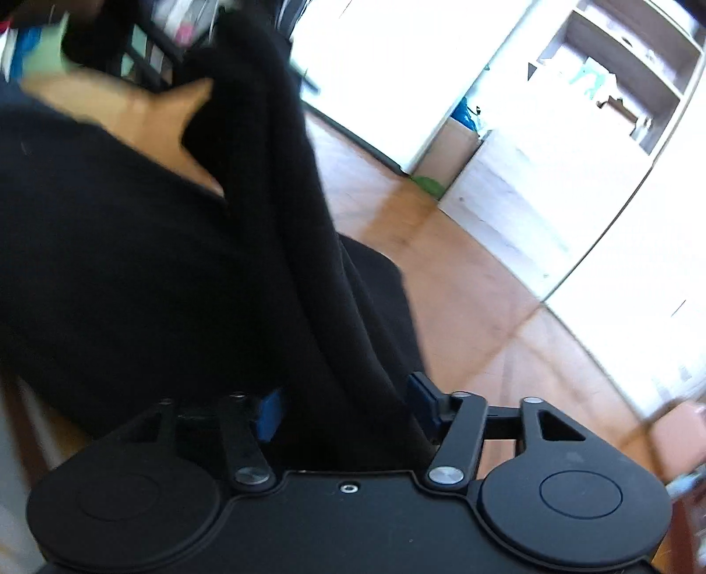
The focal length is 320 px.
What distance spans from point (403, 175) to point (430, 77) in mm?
373

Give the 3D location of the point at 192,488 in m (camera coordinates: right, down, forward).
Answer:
(-0.029, 0.034, 0.049)

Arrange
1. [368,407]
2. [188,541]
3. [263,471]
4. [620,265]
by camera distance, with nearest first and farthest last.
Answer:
1. [188,541]
2. [263,471]
3. [368,407]
4. [620,265]

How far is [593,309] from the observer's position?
75.8 centimetres

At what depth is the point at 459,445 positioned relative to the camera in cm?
6.8

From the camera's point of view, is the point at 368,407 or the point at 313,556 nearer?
the point at 313,556

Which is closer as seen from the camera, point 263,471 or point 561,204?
point 263,471

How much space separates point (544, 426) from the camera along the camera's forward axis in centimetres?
7.7

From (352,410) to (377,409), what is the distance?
1.0cm

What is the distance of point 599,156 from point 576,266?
328 millimetres

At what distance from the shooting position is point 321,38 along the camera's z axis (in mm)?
1085

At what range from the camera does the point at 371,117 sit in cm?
103.6

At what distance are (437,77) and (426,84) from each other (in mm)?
48

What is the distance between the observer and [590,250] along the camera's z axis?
28.62 inches

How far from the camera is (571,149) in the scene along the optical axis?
67.8 cm

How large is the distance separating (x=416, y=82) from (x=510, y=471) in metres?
1.186

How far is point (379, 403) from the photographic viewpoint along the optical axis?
0.131m

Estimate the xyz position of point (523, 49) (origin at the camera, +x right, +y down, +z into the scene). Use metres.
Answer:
(0.598, -0.873, 0.737)

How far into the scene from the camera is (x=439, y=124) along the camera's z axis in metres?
0.911

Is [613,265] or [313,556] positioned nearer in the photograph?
[313,556]

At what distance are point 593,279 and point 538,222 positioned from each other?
0.231m

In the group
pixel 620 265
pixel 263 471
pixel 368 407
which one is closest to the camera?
pixel 263 471

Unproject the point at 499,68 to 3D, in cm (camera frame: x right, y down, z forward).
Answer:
(51.5, -81.0, 81.4)
